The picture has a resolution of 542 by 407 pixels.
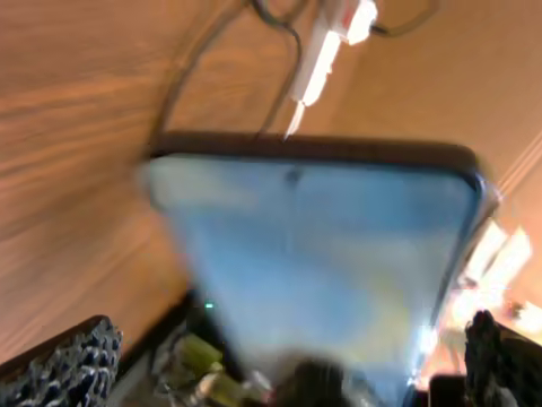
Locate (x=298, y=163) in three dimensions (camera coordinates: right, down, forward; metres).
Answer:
(0.005, -0.008, 0.069)

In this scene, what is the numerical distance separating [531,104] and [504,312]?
554mm

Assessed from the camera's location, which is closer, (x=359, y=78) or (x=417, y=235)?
(x=417, y=235)

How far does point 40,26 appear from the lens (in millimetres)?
161

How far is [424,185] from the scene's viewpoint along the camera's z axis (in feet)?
0.21

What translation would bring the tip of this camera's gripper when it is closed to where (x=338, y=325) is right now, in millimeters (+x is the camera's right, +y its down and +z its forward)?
(15, 3, 17)

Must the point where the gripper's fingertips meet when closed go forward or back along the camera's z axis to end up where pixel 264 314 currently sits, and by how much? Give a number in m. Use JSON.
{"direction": "forward", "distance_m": 0.024}

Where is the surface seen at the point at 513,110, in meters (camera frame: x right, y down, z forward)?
(0.509, -0.196, 0.734)

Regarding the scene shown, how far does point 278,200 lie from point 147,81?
0.20m

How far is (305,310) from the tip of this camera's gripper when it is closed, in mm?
15

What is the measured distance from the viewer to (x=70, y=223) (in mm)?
243

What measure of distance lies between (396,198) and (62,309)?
0.967 ft

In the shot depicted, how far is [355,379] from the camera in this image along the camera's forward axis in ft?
0.46

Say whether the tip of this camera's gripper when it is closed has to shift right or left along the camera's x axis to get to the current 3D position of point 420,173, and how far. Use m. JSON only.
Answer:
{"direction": "right", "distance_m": 0.021}

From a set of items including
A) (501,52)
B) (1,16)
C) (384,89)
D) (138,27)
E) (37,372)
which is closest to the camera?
(37,372)

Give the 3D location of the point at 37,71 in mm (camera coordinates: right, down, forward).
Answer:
(-104, -59, 171)

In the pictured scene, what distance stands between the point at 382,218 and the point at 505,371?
44 mm

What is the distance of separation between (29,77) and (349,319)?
0.555 feet

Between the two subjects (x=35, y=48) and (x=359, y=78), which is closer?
(x=35, y=48)

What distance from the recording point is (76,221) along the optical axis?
247 mm

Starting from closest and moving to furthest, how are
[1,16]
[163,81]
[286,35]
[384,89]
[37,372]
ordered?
[37,372], [1,16], [163,81], [286,35], [384,89]

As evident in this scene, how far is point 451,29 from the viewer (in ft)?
2.37

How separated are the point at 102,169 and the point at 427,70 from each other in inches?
29.15

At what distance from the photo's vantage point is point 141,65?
0.738 ft

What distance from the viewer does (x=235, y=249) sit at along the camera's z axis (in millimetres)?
95

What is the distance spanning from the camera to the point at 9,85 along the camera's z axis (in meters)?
0.16
